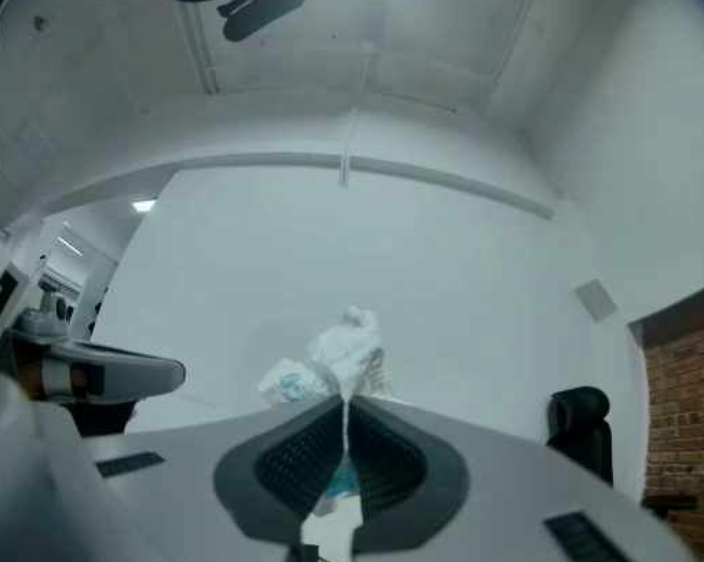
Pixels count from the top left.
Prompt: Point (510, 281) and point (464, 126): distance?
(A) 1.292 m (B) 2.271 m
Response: (A)

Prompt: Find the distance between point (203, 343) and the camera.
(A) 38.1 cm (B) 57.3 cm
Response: (B)

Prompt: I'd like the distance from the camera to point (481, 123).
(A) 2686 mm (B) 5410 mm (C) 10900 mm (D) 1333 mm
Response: (D)

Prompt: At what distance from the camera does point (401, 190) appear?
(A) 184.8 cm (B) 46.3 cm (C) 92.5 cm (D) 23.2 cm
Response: (C)

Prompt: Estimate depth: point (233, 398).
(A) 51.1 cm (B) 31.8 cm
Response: (A)

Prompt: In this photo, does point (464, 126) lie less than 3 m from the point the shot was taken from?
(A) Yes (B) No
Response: (A)

